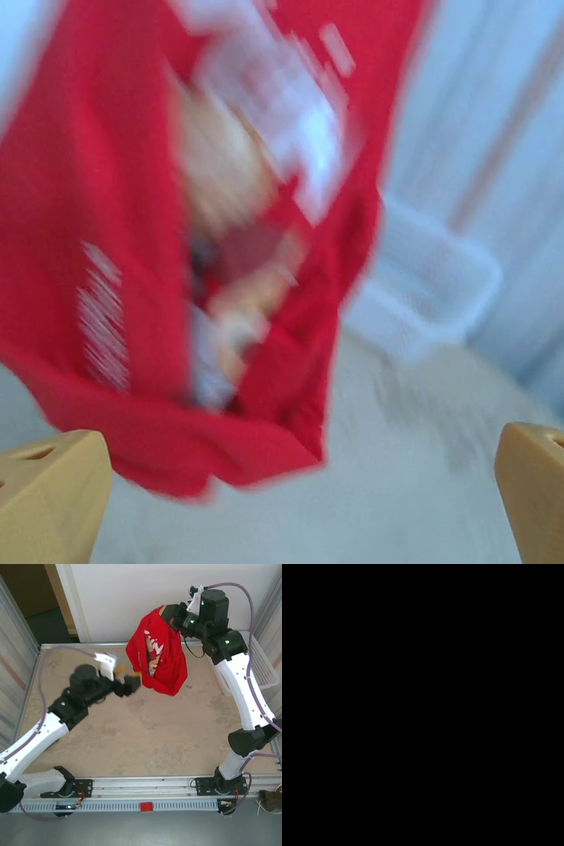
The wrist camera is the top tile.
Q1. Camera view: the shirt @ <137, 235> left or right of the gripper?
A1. Left

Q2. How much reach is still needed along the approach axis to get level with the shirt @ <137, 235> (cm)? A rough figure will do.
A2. 11 cm

